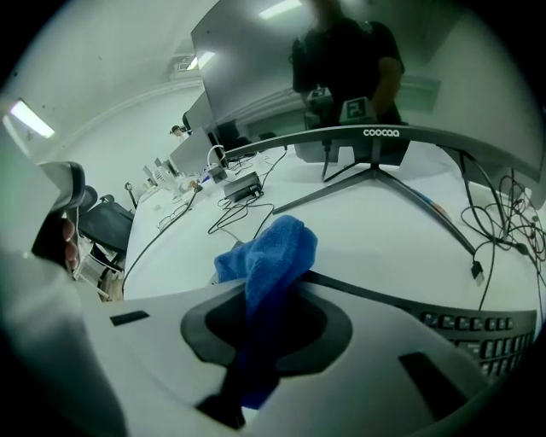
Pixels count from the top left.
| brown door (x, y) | No brown door in this image. |
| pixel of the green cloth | Green cloth not found. |
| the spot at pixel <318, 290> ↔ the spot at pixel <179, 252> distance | 0.291 m. |
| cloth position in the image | <275, 247> |
